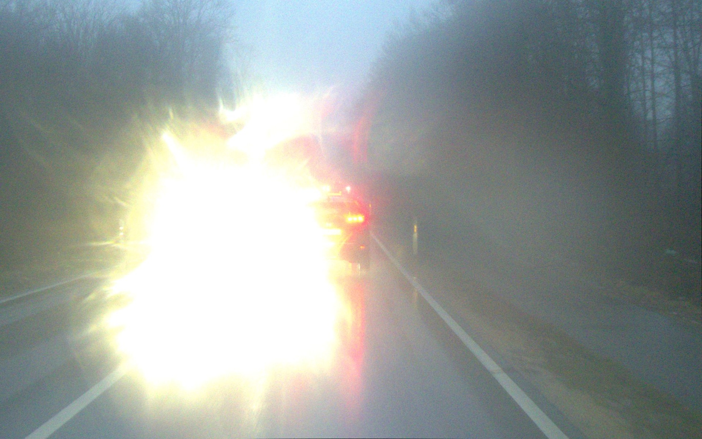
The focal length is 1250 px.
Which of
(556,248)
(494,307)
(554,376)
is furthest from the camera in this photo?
(556,248)

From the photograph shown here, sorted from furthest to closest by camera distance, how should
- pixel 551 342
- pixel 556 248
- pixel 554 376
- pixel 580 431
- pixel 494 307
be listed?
pixel 556 248
pixel 494 307
pixel 551 342
pixel 554 376
pixel 580 431

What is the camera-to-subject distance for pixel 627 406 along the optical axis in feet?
31.4

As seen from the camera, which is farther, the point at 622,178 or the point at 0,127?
the point at 0,127

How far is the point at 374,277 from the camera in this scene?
2501 cm

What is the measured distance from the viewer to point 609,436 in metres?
8.37

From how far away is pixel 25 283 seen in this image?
23.4 meters

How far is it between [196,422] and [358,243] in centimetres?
1651

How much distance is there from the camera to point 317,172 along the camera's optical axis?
24866 millimetres

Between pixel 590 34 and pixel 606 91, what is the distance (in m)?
1.83

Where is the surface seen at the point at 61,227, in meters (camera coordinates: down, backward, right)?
(0.47, -46.98, -10.75)

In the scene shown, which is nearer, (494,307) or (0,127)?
(494,307)

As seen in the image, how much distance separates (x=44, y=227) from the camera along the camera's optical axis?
4625cm

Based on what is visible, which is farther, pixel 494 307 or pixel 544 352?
pixel 494 307

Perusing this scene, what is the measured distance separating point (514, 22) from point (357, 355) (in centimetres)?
1682

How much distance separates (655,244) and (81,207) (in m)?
24.9

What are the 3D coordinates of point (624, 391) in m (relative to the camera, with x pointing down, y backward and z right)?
(1.41, -10.03, 2.21)

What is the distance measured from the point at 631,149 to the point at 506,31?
5297 millimetres

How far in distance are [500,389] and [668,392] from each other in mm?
1389

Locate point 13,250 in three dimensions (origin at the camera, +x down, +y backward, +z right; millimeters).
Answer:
(1197, -42979, -11501)

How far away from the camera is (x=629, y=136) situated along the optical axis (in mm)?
37323

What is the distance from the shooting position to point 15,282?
933 inches

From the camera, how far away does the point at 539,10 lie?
1519 inches
